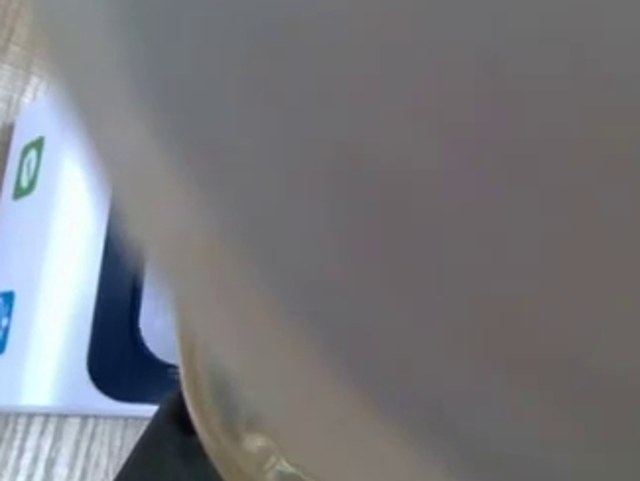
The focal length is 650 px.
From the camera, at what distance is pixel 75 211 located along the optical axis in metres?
0.18

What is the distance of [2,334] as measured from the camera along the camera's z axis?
0.613 ft

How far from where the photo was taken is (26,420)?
21.4 cm

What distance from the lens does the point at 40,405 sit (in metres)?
0.18

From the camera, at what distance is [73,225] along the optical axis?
0.18 metres

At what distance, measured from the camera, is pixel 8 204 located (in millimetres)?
207

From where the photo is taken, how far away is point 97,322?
0.18 metres

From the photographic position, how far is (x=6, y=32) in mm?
231
